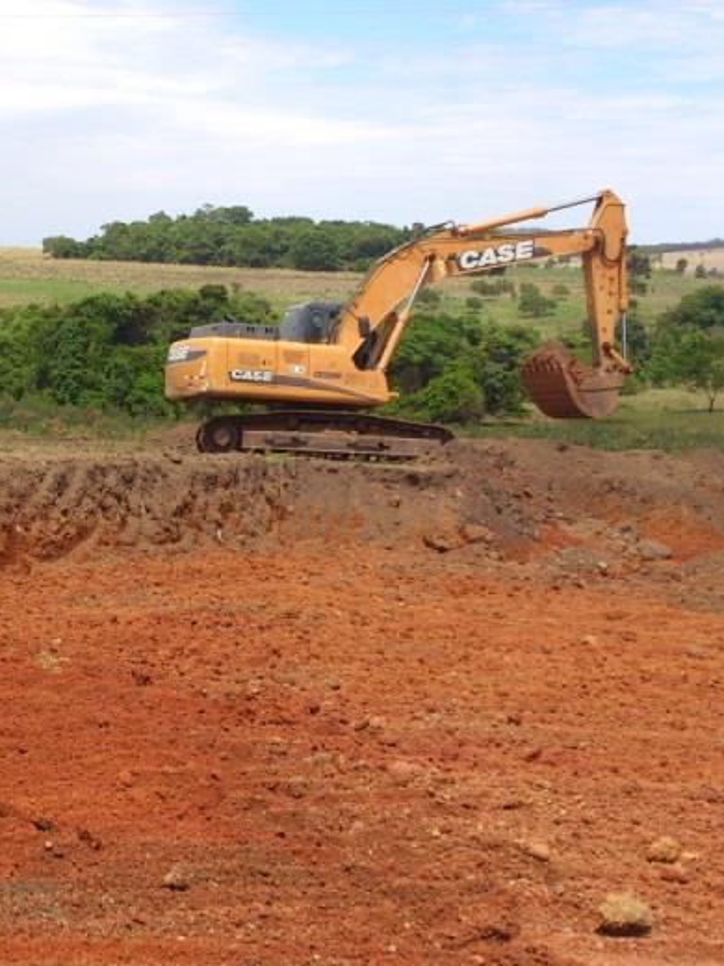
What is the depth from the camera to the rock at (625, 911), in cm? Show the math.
Edges: (596, 914), (654, 914)
Physical size across the line of sight ≈ 26.4 cm
Size in the image = 654 - 596 = 58 px
Focal length ≈ 1620 px
Depth = focal length × physical size / size in the image = 1620 × 26.4 / 58 = 737.4 cm
